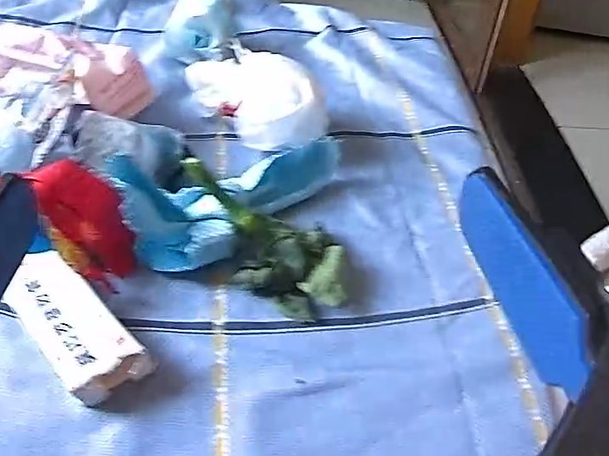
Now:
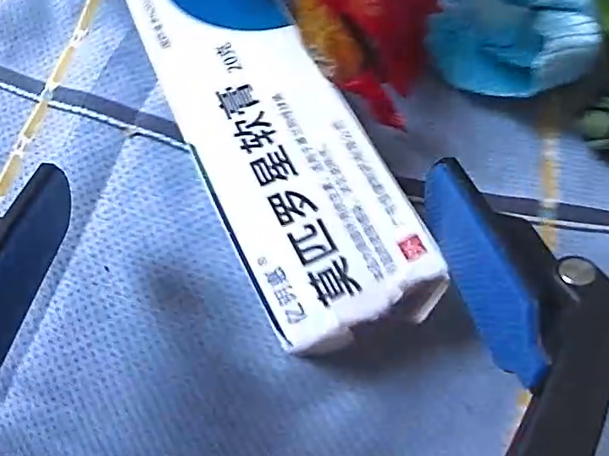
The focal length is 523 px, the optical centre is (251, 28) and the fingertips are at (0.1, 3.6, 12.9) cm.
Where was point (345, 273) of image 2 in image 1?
[91, 355]
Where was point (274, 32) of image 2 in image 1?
[48, 253]
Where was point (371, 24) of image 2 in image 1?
[93, 243]
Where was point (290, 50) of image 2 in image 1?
[55, 260]
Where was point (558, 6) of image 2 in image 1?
[207, 217]
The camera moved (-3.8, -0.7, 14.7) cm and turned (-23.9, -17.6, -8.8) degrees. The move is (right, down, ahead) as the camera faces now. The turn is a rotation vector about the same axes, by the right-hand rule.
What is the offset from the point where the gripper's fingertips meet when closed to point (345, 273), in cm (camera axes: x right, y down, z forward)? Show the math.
Match in image 1: (91, 355)
Lens distortion: too large to triangulate
Depth by eye: about 10.1 cm
Right of the camera: about 2.0 cm
Down from the camera: about 5.2 cm
From the fingertips = (right, down, depth) - fingertips = (2.0, 5.2, 10.1) - (0.1, 3.6, 12.9) = (1.9, 1.6, -2.8) cm
Is that point where the fingertips would close? maybe
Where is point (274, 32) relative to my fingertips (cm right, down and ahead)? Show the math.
Match in image 1: (48, 253)
Lens distortion: too large to triangulate
Depth by eye: about 14.2 cm
Right of the camera = (x - centre x) * depth / focal length = (274 - 251) * 14.2 / 523 = 0.6 cm
Down from the camera = (y - centre y) * depth / focal length = (32 - 28) * 14.2 / 523 = 0.1 cm
From the fingertips = (right, down, depth) - fingertips = (0.6, 0.1, 14.2) - (0.1, 3.6, 12.9) = (0.5, -3.5, 1.3) cm
Is that point where the fingertips would close? no
